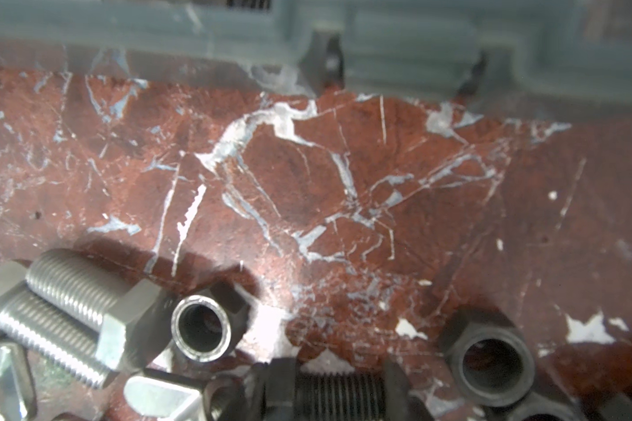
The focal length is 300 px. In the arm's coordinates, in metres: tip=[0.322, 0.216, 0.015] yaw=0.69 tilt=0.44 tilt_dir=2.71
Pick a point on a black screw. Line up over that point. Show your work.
Black screw: at (334, 391)
Spot straight below the gripper: (316, 376)
Gap right in the image ≈ 0.006 m
Gap up in the image ≈ -0.001 m
Image right, in the arm's axes = (cos(yaw), sin(yaw)) = (cos(0.69), sin(0.69)) = (0.771, 0.637)
Image up, in the arm's axes = (-sin(yaw), cos(yaw)) = (-0.637, 0.771)
Move = gap right × image right + gap up × image up = 0.006 × (0.771, 0.637) + (-0.001) × (-0.637, 0.771) = (0.005, 0.003) m
New position = tip + move = (0.322, 0.216) + (0.005, 0.003) = (0.327, 0.219) m
Distance to move = √(0.005² + 0.003²) = 0.006 m
Lined up before moving (within 0.02 m)? 0.006 < 0.02, so yes
